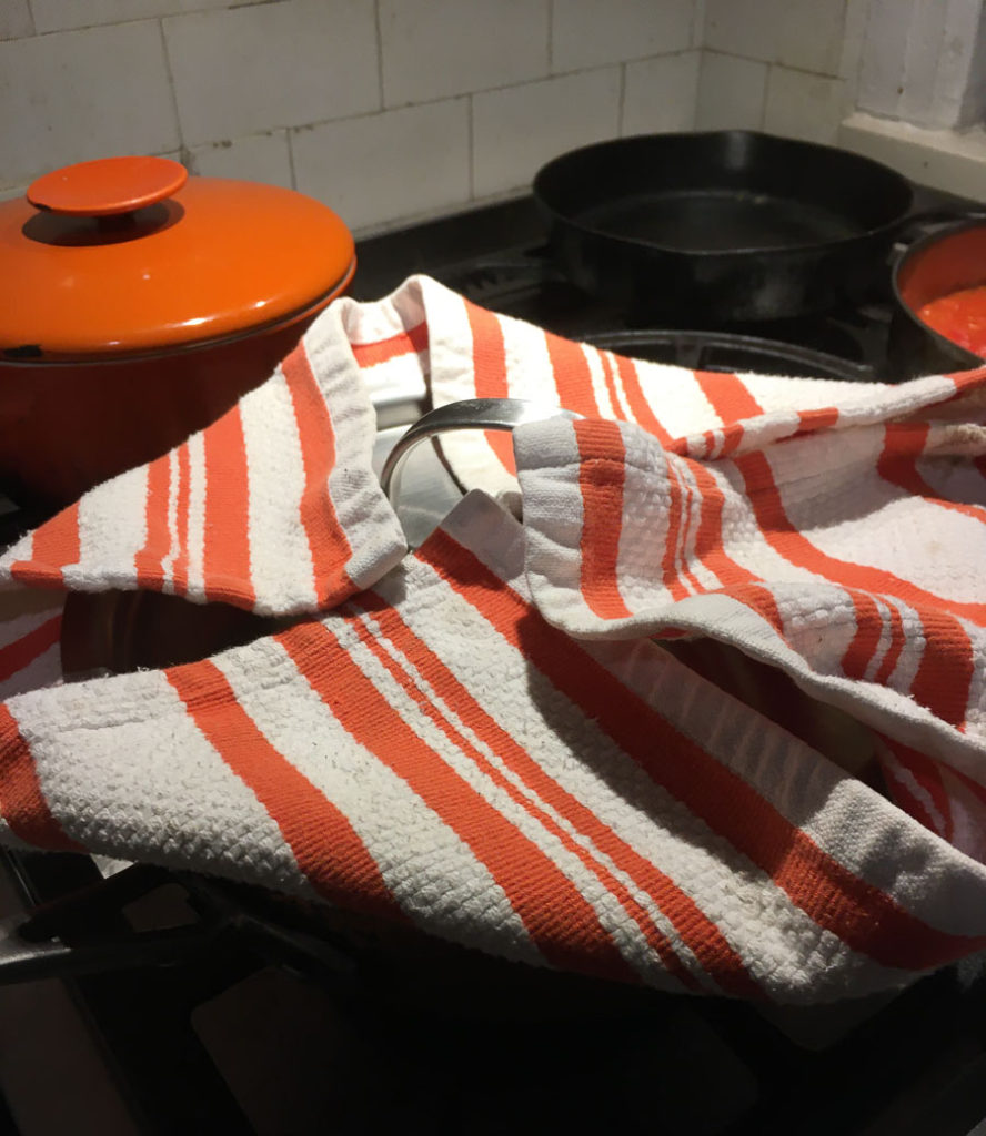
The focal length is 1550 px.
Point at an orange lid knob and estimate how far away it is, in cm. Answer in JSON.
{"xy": [107, 186], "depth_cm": 84.5}
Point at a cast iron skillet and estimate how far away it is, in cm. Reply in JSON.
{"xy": [721, 223], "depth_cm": 112.4}
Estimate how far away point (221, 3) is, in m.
0.995
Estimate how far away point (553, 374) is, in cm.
78.8
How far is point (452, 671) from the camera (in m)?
0.669
